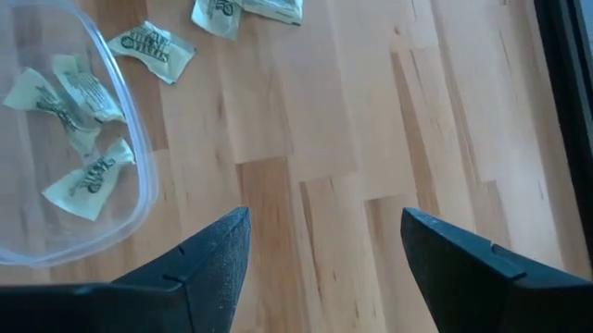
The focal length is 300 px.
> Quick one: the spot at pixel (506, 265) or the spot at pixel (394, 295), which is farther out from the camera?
spot at pixel (394, 295)
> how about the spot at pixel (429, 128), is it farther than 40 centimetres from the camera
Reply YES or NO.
NO.
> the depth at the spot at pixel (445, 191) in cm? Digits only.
23.8
